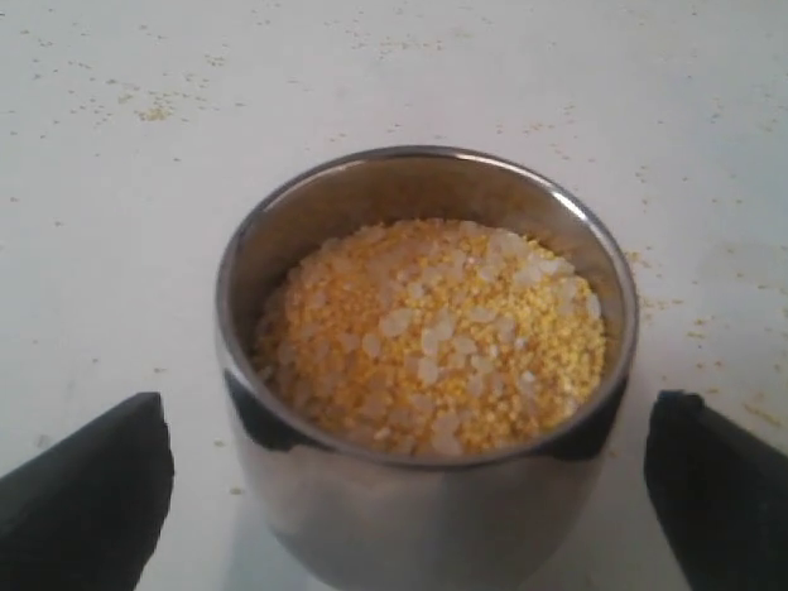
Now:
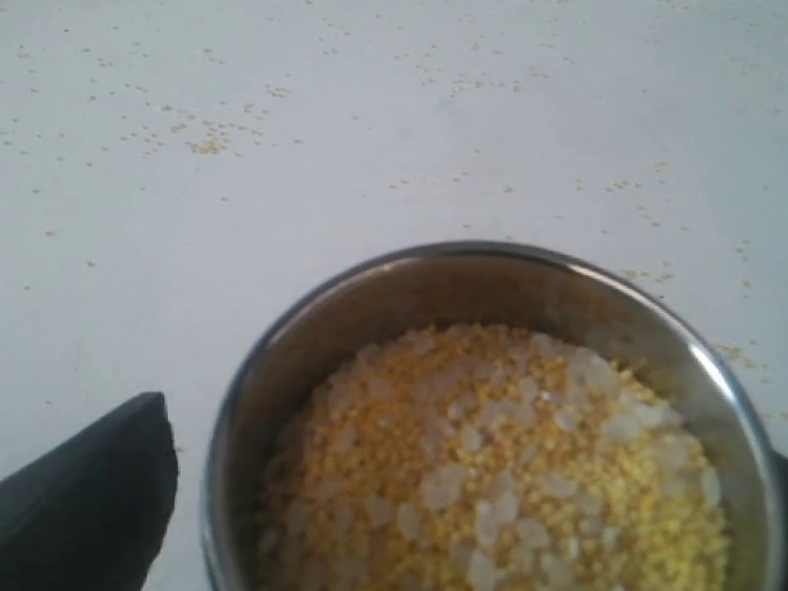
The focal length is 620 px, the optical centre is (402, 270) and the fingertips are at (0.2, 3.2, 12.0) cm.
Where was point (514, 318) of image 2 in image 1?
[447, 213]
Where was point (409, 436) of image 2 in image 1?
[367, 294]
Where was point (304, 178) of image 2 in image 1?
[252, 138]
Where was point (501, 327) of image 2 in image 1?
[437, 219]
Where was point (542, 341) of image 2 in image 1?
[469, 226]
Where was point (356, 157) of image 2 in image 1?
[298, 116]
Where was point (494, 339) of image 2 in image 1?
[431, 227]
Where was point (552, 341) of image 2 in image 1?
[477, 225]
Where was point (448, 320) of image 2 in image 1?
[395, 217]
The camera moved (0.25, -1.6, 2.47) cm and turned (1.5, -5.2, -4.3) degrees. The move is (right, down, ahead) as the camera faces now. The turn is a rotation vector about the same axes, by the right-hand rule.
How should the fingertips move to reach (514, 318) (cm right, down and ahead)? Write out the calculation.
In image 1: (447, 213)
Lens distortion: small
Without the rotation = (447, 213) rotated by (-1.5, 5.2, 4.3) degrees = (507, 234)
Disparity in y = 234 − 318 = -84 px
Pixels from centre = 234 − 270 = -36 px
Depth = (focal length × move down − pixels from centre × move ahead) ÷ disparity = (620 × (-1.6) − (-36) × 2.47) ÷ (-84) = (-992 − (-88.92)) ÷ (-84) = -903.08 ÷ (-84) = 10.8 cm
Right of the camera = (x − centre x) × depth ÷ focal length = (514 − 402) × 10.8 ÷ 620 = 2.0 cm
Down from the camera = (y − centre y) × depth ÷ focal length = (318 − 270) × 10.8 ÷ 620 = 0.8 cm
From the fingertips = (right, down, depth) − fingertips = (2.0, 0.8, 10.8) − (0.2, 3.2, 12.0) = (1.8, -2.4, -1.2) cm
If I closed now, would that point be between the fingertips? no
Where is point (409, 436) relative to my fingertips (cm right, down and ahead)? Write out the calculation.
In image 1: (367, 294)
Lens distortion: small
Without the rotation = (367, 294) rotated by (-1.5, 5.2, 4.3) degrees = (421, 310)
Disparity in y = 310 − 436 = -126 px
Pixels from centre = 310 − 270 = 40 px
Depth = (focal length × move down − pixels from centre × move ahead) ÷ disparity = (620 × (-1.6) − 40 × 2.47) ÷ (-126) = (-992 − 98.8) ÷ (-126) = -1090.8 ÷ (-126) = 8.7 cm
Right of the camera = (x − centre x) × depth ÷ focal length = (409 − 402) × 8.7 ÷ 620 = 0.1 cm
Down from the camera = (y − centre y) × depth ÷ focal length = (436 − 270) × 8.7 ÷ 620 = 2.3 cm
From the fingertips = (right, down, depth) − fingertips = (0.1, 2.3, 8.7) − (0.2, 3.2, 12.0) = (-0.1, -0.9, -3.3) cm
If I closed now, would that point be between the fingertips? no
